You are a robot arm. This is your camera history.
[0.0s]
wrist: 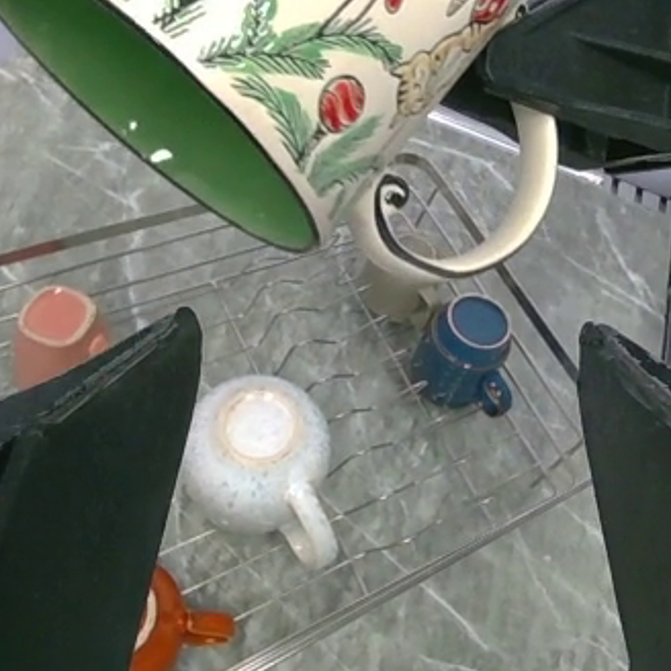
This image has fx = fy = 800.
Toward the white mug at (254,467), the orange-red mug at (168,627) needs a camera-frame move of 2 inches right, 3 inches up and 1 inch forward.
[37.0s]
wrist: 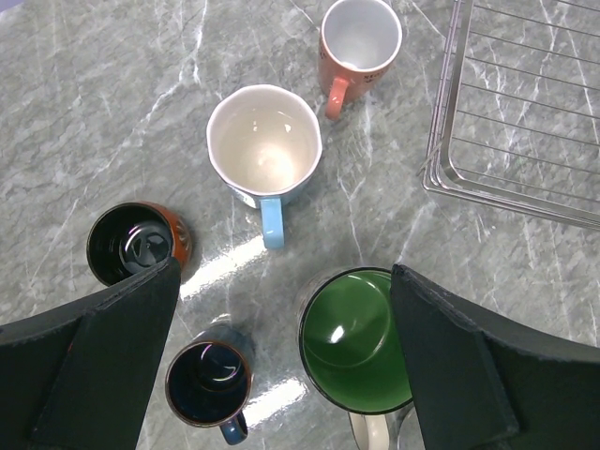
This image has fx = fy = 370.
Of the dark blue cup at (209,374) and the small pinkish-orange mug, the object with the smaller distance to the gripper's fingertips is the dark blue cup.
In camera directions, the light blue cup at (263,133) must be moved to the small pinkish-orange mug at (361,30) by 3 inches right, 4 inches up and 2 inches forward.
